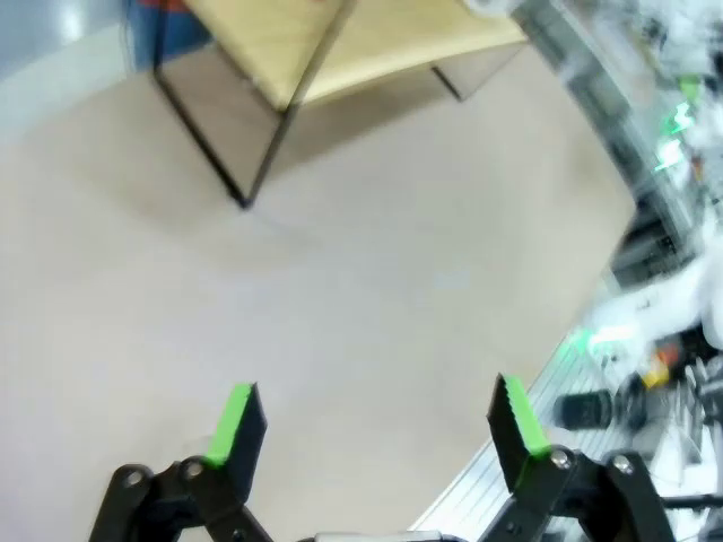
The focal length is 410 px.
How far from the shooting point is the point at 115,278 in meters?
0.324

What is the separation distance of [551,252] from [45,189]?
0.686 meters

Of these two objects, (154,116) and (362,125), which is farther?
(362,125)

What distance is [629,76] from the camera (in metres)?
1.499

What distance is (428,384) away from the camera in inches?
17.48

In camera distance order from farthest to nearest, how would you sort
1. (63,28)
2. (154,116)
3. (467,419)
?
(63,28) > (467,419) > (154,116)

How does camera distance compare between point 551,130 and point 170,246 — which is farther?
point 551,130

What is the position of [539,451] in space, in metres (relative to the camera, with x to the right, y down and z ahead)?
(0.048, 0.047, 0.096)

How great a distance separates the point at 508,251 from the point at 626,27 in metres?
2.109

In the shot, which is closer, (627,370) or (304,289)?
(304,289)

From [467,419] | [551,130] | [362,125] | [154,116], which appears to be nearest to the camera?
[154,116]

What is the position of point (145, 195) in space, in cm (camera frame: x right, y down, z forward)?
(-21.0, -7.9, 35.5)

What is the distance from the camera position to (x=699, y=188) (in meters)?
1.778

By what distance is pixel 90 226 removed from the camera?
32.3cm

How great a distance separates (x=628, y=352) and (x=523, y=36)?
70.1cm

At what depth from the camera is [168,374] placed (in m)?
0.326

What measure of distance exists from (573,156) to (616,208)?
16.5 cm

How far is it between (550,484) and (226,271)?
345mm

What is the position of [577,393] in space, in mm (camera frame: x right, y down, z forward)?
(433, 233, 721)

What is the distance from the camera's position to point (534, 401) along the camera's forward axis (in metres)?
0.708

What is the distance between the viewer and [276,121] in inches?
17.48

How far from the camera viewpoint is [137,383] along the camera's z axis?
1.018ft

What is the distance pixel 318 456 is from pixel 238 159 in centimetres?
31.3
